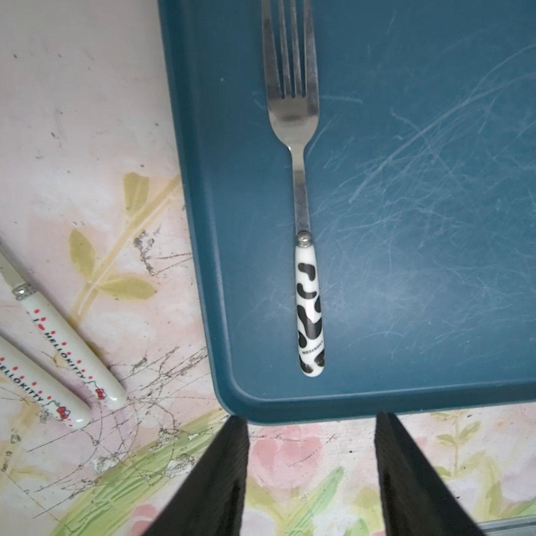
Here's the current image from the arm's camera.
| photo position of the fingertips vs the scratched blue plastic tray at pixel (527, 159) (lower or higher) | lower |
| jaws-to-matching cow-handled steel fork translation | left 1.0cm, up 9.0cm, forward 9.1cm |
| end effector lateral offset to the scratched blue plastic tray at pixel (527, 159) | right 11.4cm |
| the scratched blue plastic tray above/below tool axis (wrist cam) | up 6.2cm |
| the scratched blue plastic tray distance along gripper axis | 10.4cm |
